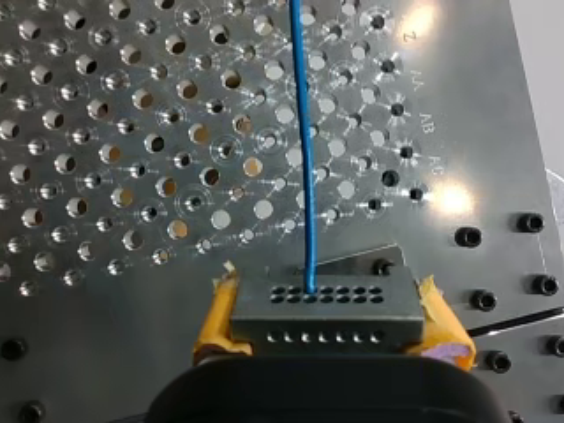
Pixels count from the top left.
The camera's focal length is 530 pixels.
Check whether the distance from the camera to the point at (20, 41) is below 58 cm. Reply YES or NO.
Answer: YES.
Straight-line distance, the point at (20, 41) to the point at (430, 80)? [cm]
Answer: About 18.3 cm, straight-line.
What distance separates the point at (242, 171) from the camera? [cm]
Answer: Somewhere near 24.3 cm.
